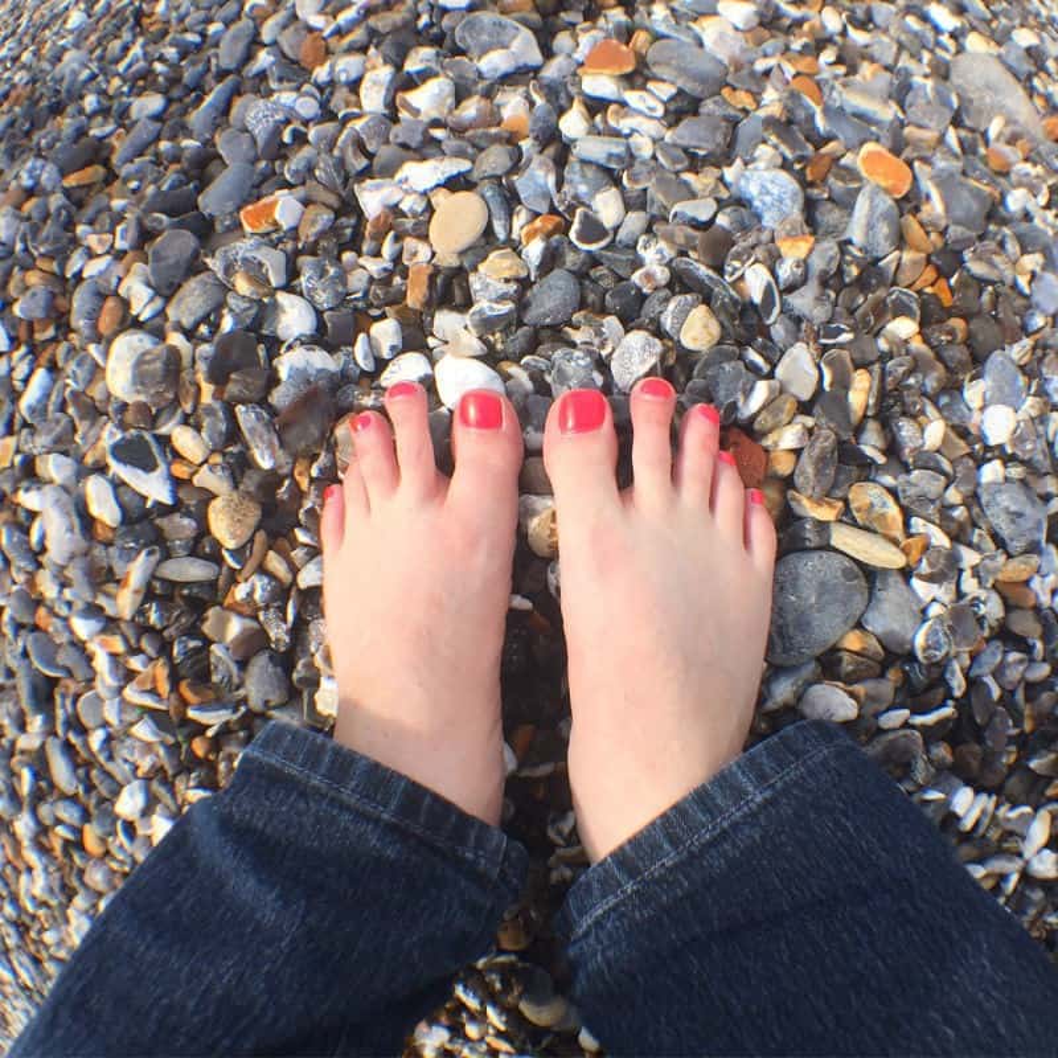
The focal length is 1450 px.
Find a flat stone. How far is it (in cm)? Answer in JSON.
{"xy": [813, 605], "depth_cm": 68.1}
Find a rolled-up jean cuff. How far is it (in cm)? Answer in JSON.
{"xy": [700, 819], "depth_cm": 61.7}
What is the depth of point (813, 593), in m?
0.68
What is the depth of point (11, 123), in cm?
76.0
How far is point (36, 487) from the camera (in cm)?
69.9
